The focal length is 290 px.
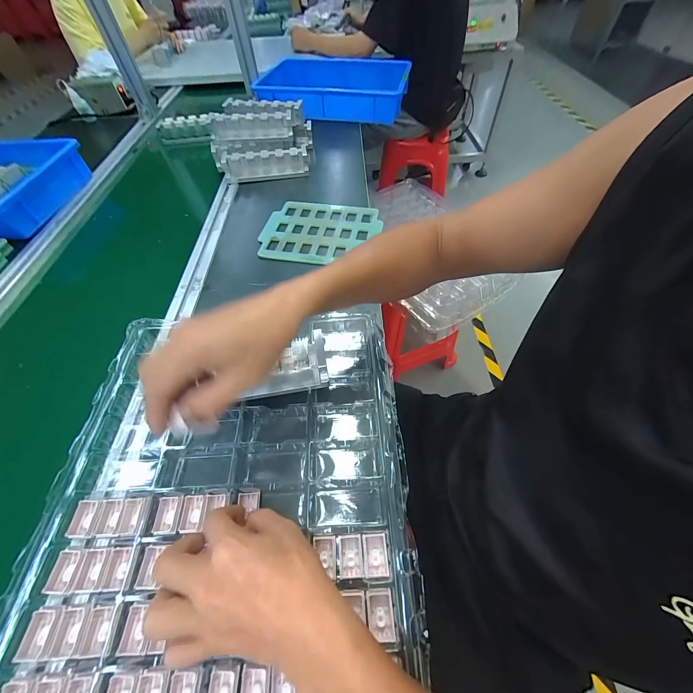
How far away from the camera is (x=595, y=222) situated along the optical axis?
0.216 metres

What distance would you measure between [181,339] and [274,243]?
0.393 meters

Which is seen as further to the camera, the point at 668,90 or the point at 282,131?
the point at 282,131

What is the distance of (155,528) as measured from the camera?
29.7cm

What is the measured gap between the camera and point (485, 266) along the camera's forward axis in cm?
32.1

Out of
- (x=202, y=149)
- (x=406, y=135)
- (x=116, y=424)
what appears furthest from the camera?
(x=406, y=135)

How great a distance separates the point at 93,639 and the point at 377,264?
42.3 cm

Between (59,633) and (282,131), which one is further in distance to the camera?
(282,131)

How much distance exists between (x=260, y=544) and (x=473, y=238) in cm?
34.0

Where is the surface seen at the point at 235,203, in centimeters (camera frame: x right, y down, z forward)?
(-24.3, -31.3, 64.3)

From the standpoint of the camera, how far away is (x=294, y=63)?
0.983 metres

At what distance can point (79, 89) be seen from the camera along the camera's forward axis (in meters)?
0.913

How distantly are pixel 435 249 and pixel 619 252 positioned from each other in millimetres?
157

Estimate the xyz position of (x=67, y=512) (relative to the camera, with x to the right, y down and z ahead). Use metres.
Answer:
(-0.275, 0.164, 0.290)

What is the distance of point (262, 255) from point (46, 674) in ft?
1.730

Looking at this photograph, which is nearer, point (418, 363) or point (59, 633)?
point (59, 633)

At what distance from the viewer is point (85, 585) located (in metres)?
0.271

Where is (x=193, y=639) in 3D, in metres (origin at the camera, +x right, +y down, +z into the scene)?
(-0.104, 0.200, 0.200)

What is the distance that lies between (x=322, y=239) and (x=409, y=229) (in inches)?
10.46

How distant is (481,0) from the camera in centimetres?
145.7

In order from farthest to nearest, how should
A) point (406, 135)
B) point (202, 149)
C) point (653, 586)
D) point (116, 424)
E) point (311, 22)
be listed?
point (311, 22) → point (406, 135) → point (202, 149) → point (116, 424) → point (653, 586)

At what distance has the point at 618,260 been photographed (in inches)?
7.74

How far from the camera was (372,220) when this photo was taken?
1.919 feet
